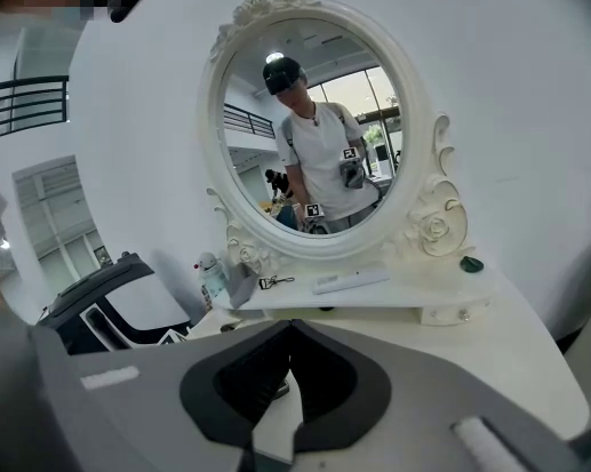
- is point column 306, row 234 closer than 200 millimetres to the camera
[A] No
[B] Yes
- [A]
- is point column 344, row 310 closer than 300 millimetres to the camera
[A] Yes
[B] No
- [B]
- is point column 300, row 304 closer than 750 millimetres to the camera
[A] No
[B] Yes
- [B]
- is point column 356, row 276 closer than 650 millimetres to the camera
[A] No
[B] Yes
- [B]
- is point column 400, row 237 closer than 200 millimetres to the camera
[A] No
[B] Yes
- [A]
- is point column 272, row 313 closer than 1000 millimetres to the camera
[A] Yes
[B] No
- [A]
